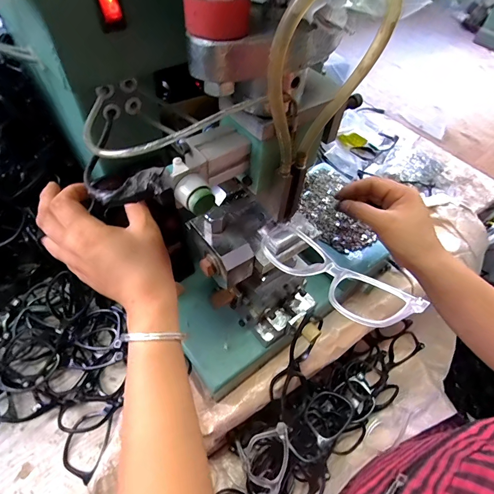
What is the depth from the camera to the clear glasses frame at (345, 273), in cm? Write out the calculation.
Edge pixels: (261, 236), (408, 317)
Actual span parallel to the image plane: about 13.6 cm
Span in pixels = sqrt((408 - 261)^2 + (317 - 236)^2) = 168 px
Focal length: about 330 px
Distance = focal length * actual span / span in pixels = 330 * 13.6 / 168 = 26.7 cm
